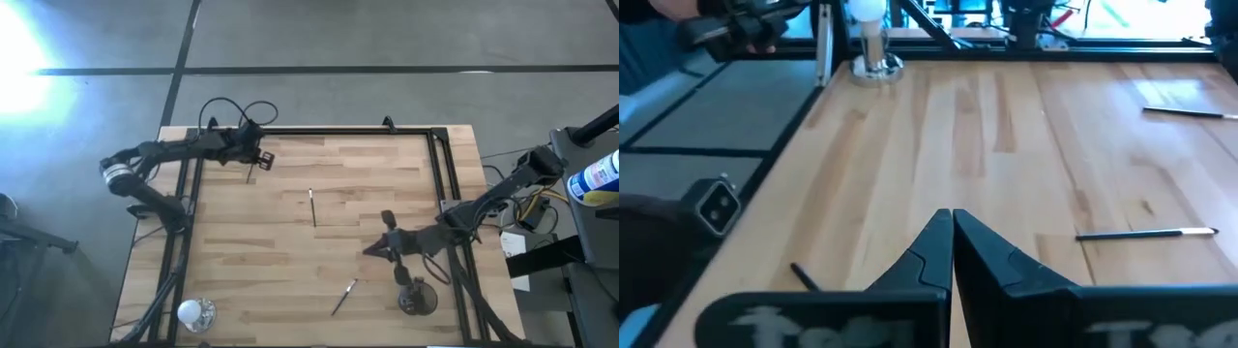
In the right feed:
<question>Quick check: how far is the surface at (1232, 215) from the surface at (879, 53)? Tell me briefly.</question>
<answer>20.6 in or so.</answer>
<question>From the viewpoint of this shot, is the cup located at (872, 48) under 27 in away? Write 1 for yes and 0 for no.</question>
<answer>1</answer>
<question>What's the camera depth reading for the surface at (691, 223)? Tell me briefly.</question>
<answer>11.5 in from the camera.</answer>
<question>Give an estimate of the distance between the surface at (1017, 168) and the cup located at (872, 48). Tell me briefly.</question>
<answer>Straight line: 12.8 in.</answer>
